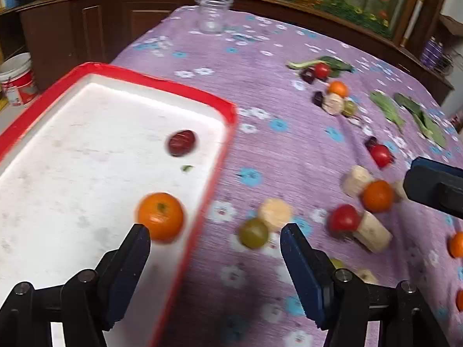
Is the white bucket near (16, 77) neither right of the centre nor in the exact middle of the photo?

yes

To centre the white bucket near (16, 77) in the photo, should the white bucket near (16, 77) be slid left or right, as seen from the camera?

right

